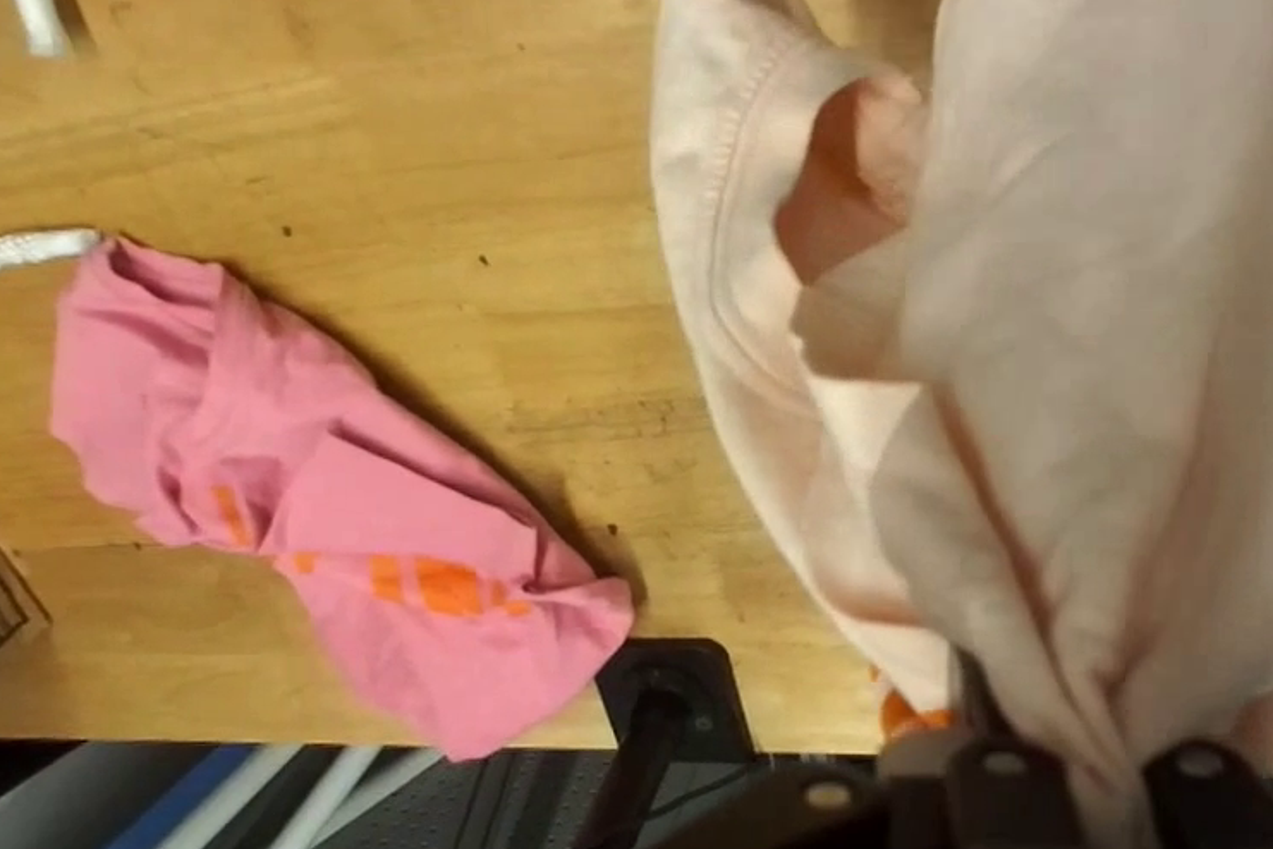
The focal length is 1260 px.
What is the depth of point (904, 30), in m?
0.45
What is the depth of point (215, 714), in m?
0.77
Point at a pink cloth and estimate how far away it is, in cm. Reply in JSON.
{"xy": [366, 504], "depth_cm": 59.2}
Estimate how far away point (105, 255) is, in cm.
57.8
